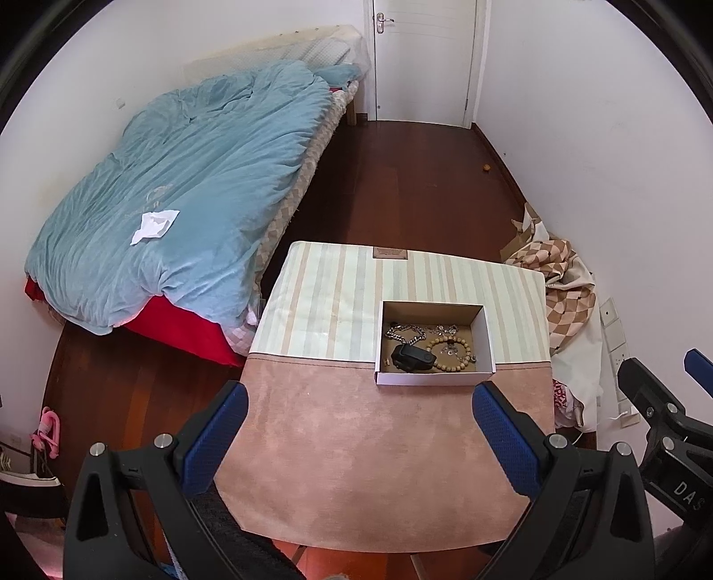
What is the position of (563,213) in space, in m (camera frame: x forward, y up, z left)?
(0.915, 0.395, -0.912)

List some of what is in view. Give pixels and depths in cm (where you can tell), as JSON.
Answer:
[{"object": "wooden bead bracelet", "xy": [449, 354]}, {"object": "cloth-covered bench", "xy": [357, 446], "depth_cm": 37.7}, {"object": "open white cardboard box", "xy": [435, 379], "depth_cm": 39.1}, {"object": "small black case", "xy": [412, 358], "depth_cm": 40.0}, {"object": "silver chain", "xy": [406, 333]}]

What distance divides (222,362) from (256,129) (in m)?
0.741

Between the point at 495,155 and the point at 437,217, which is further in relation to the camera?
the point at 495,155

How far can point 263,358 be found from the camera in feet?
1.512

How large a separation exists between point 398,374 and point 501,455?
0.982ft

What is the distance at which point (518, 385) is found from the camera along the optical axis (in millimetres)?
410

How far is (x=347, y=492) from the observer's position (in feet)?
1.107

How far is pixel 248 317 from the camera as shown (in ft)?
1.867

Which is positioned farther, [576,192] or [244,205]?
[576,192]

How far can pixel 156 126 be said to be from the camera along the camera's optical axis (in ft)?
3.457

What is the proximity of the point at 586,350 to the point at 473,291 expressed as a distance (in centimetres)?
59.4

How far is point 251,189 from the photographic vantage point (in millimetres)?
541

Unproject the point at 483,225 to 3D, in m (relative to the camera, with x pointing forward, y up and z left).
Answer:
(1.261, 0.397, -0.642)

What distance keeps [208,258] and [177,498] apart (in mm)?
480

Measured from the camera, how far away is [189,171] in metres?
0.638

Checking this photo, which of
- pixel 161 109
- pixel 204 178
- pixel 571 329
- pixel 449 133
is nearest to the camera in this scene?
pixel 204 178

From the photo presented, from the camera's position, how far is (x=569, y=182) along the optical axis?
0.830 m
